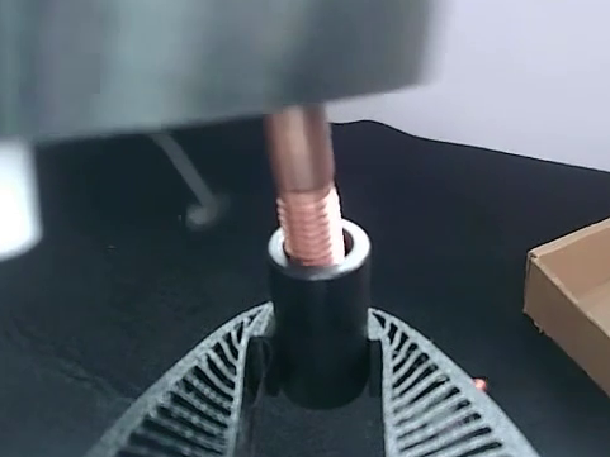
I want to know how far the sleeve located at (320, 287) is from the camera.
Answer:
106 millimetres
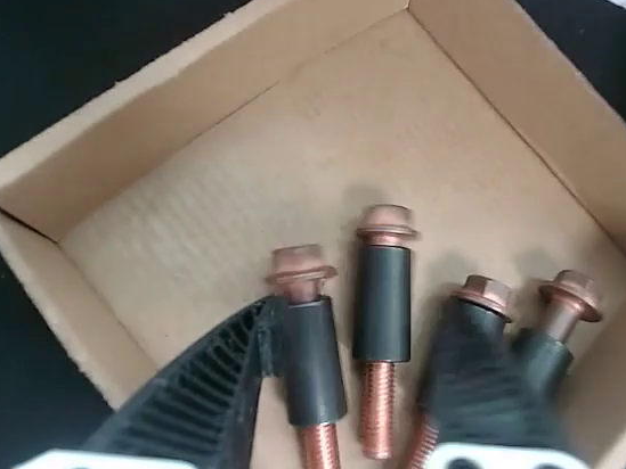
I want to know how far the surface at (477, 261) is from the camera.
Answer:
186 millimetres
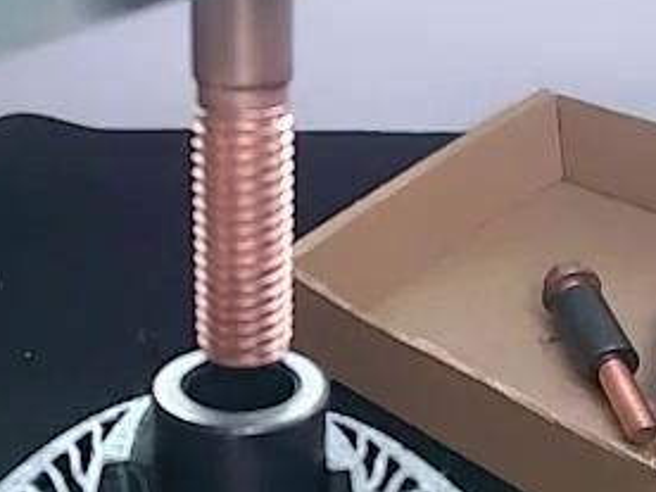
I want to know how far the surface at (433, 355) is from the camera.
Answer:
314 millimetres
